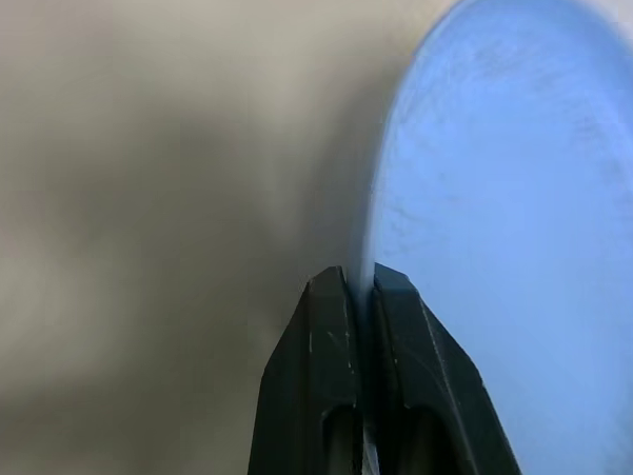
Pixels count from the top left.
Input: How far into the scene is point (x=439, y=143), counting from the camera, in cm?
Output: Approx. 13.0 cm
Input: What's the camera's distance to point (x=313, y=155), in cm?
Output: Approx. 13.2 cm
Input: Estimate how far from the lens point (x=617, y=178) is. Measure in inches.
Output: Approx. 7.2 in
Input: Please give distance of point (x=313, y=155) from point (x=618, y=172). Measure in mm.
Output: Approx. 144 mm
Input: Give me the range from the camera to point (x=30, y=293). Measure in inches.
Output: Approx. 3.5 in
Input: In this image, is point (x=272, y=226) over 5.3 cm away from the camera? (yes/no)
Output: Yes
